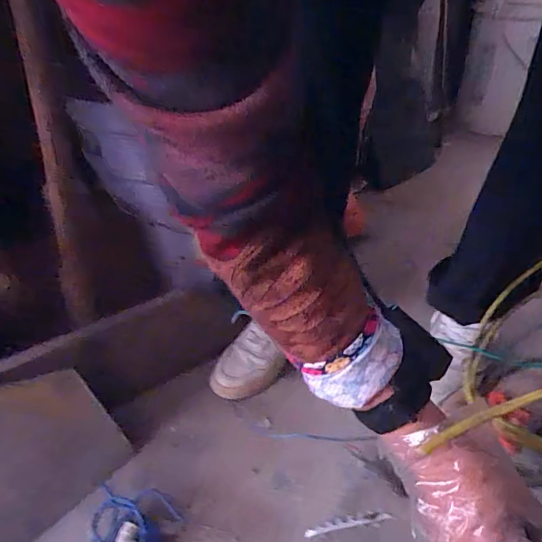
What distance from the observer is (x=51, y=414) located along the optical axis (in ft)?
1.632

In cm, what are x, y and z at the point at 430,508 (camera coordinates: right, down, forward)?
(11.8, 17.6, 28.6)

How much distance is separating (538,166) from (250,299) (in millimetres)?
390

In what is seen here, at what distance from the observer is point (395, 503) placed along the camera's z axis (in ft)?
1.484

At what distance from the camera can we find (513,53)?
1156 millimetres

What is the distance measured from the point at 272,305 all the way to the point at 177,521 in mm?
333

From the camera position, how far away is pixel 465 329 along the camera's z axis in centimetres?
57.1

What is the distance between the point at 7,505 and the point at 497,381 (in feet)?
2.069

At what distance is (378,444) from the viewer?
1.641 feet

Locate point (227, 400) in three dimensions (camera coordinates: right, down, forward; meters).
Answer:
(-0.058, 0.182, 0.571)

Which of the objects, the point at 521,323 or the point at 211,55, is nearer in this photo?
the point at 211,55

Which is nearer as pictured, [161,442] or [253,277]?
[253,277]

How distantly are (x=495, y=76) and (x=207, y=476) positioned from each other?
3.996 feet

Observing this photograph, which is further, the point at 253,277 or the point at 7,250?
the point at 7,250

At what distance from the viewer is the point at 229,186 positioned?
0.765 feet

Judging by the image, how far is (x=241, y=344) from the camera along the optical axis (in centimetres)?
61.4

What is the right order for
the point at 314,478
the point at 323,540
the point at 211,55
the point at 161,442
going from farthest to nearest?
the point at 161,442, the point at 314,478, the point at 323,540, the point at 211,55

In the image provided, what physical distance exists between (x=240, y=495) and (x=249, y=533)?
0.152 ft

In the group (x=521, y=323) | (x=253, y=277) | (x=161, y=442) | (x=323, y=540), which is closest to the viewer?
(x=253, y=277)

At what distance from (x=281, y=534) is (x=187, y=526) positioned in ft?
0.351

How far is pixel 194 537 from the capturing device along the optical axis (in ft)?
1.451

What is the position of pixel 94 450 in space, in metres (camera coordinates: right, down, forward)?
(-0.215, 0.224, 0.509)

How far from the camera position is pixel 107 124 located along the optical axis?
549 millimetres
